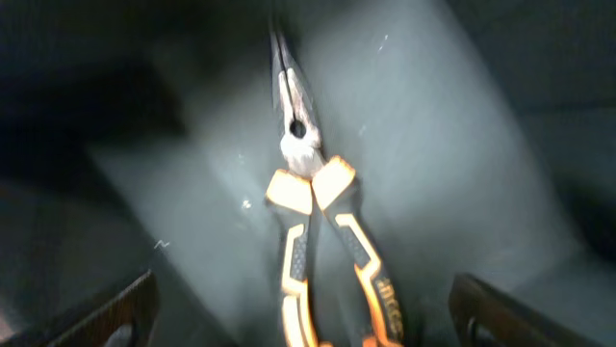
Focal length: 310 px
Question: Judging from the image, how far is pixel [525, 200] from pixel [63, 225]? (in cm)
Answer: 20.0 centimeters

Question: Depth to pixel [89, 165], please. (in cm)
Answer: 15.0 centimeters

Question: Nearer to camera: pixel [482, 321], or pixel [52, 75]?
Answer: Pixel [482, 321]

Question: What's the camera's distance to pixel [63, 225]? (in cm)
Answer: 12.1 centimeters

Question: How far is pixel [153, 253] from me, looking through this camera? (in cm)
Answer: 15.5 centimeters

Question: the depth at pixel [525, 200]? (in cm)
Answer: 14.6 centimeters

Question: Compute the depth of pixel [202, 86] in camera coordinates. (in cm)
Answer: 14.4 centimeters

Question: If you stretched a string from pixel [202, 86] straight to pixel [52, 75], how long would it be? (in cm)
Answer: 5.5 centimeters

